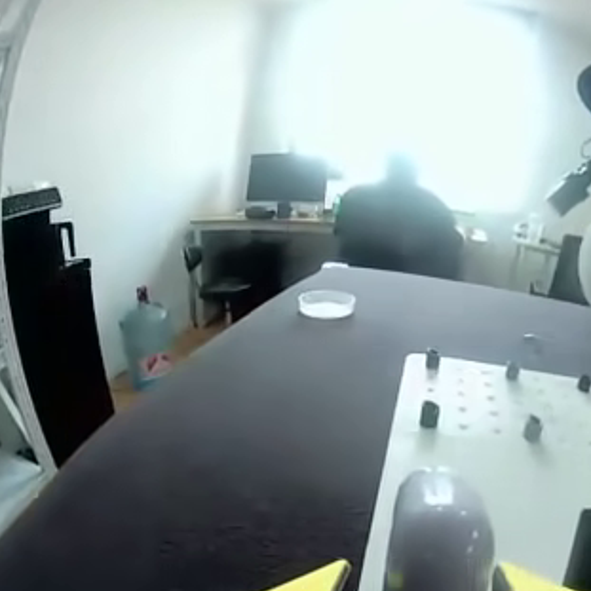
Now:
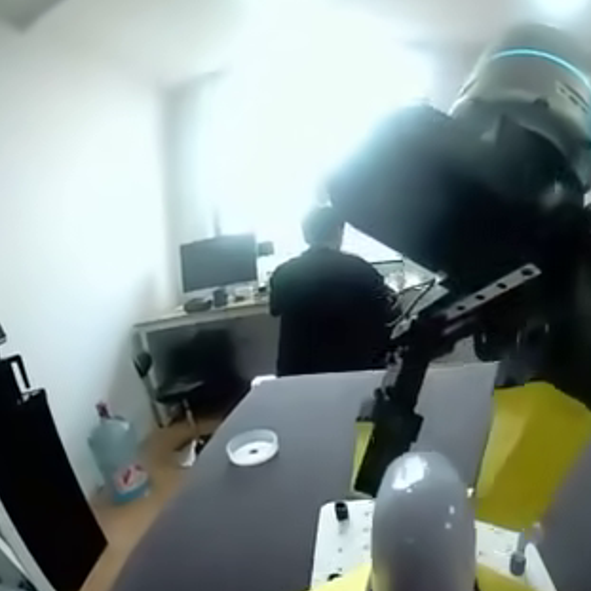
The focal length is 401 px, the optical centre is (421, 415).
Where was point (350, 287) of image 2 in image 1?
[424, 220]
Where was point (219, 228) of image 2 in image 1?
[293, 147]
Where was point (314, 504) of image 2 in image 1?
[393, 358]
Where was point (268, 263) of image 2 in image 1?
[338, 186]
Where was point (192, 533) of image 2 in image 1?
[248, 360]
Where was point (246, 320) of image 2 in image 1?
[305, 236]
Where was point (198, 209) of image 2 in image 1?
[275, 125]
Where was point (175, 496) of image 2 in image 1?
[232, 331]
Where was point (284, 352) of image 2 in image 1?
hidden
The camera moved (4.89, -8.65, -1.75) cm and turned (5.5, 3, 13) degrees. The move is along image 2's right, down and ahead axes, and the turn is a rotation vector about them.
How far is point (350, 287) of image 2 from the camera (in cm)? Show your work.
Match in image 1: (424, 220)
Lens distortion: too large to triangulate
Depth by eye ≈ 161.7 cm
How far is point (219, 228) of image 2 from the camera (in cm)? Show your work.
Match in image 1: (293, 147)
Lens distortion: too large to triangulate
Depth by eye ≈ 242.6 cm
